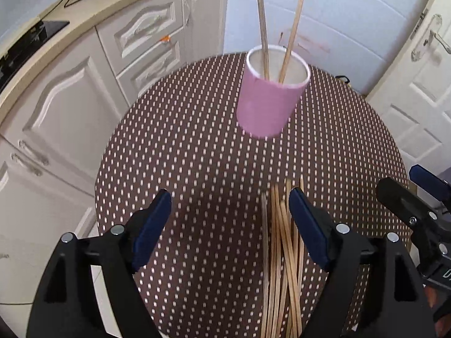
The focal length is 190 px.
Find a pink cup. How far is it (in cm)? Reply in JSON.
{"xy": [271, 98], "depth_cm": 20.9}
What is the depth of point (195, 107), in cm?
30.1
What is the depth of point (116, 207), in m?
0.211
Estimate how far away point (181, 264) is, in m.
0.188
